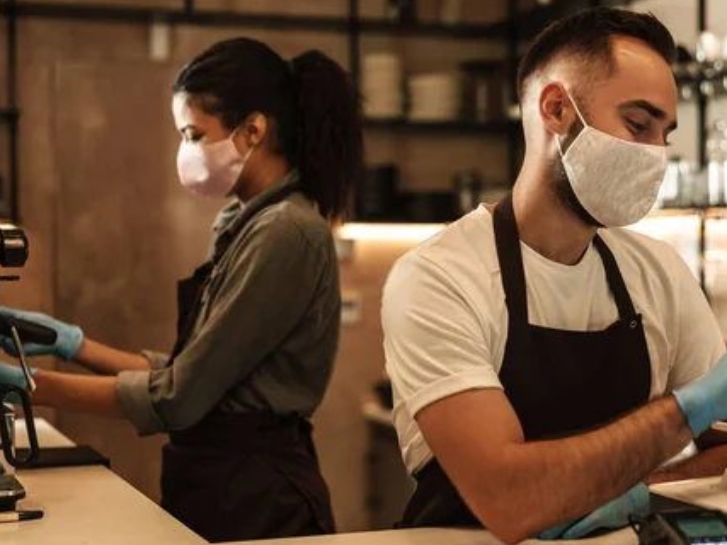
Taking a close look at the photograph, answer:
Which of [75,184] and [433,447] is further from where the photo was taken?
[75,184]

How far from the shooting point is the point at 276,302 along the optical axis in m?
2.63

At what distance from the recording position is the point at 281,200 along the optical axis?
2836mm

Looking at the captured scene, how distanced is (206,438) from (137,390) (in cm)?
17

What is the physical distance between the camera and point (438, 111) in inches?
232

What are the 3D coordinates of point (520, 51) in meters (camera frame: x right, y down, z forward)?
(0.72, -1.01, 6.15)

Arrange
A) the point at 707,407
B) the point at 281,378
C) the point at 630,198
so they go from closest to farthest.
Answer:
1. the point at 707,407
2. the point at 630,198
3. the point at 281,378

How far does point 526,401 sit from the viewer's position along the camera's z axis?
1962 millimetres

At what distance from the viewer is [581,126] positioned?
200 cm

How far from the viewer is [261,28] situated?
19.2 ft

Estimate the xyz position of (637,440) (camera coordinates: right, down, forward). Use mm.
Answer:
(353, 216, 1725)

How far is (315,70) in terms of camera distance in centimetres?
293

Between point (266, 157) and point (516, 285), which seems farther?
point (266, 157)

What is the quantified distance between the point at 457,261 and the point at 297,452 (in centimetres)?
87

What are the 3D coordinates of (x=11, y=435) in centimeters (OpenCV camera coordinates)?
(-55, 25, 212)

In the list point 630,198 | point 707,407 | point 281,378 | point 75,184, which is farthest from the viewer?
point 75,184

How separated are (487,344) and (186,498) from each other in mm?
999

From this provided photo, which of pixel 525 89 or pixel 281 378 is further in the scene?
pixel 281 378

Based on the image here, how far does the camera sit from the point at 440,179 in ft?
20.1

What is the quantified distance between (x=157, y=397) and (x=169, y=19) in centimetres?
331

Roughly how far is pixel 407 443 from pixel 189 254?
2948mm

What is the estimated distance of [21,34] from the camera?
555 cm

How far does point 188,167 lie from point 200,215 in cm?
195
